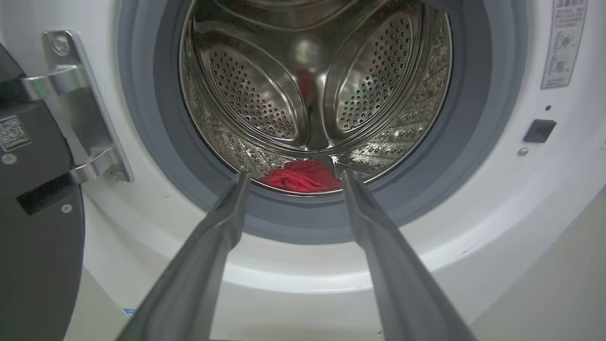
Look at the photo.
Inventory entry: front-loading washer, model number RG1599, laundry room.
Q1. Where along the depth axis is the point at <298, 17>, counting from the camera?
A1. 49.1 cm

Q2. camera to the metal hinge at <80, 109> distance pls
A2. 19.7 cm

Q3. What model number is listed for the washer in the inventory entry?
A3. RG1599

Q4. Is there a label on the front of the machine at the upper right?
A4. Yes, there is a label with print on it at the upper right.

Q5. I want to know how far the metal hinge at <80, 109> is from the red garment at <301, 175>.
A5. 26.7 cm

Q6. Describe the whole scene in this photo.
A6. A front-loading washing machine stands with its door swung open to the left, and a red piece of fabric lies at the bottom of its metal drum. Two grey gripper fingers reach up from the bottom of the view toward the opening. The front of the machine is white, with a grey ring around the opening.

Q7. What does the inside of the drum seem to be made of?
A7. Shiny, perforated metal

